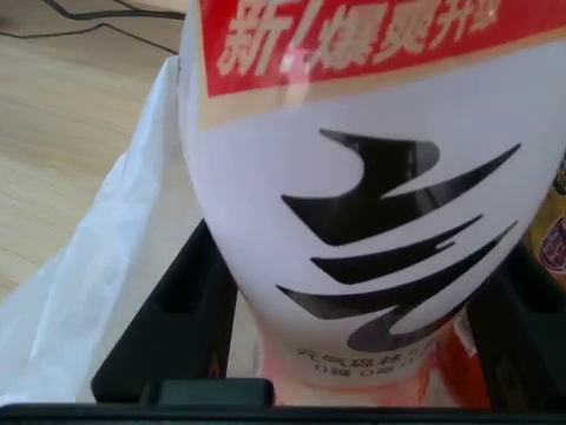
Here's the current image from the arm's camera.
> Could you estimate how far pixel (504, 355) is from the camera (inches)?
3.2
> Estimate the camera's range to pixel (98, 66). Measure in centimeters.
35.6
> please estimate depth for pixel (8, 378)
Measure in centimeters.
17.9
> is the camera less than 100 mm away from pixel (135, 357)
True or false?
True.
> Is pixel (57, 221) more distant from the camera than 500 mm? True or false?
False.
